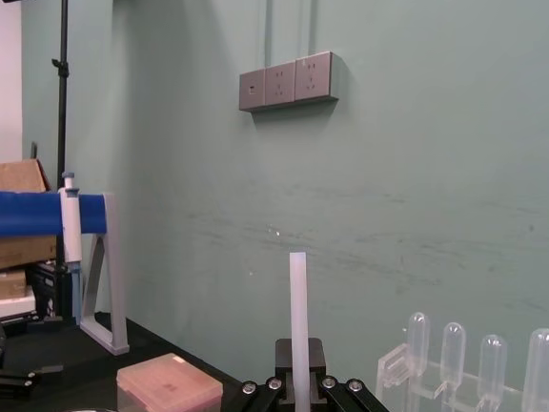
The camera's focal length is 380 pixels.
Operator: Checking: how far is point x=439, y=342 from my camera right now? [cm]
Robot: 62.6 centimeters
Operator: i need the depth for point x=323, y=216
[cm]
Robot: 79.5 centimeters
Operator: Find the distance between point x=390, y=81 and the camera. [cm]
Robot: 69.8 centimeters
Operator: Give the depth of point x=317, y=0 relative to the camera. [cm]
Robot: 81.5 centimeters
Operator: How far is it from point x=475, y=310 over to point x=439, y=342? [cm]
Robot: 8.5 centimeters
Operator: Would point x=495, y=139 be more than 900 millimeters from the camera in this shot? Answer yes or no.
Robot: no
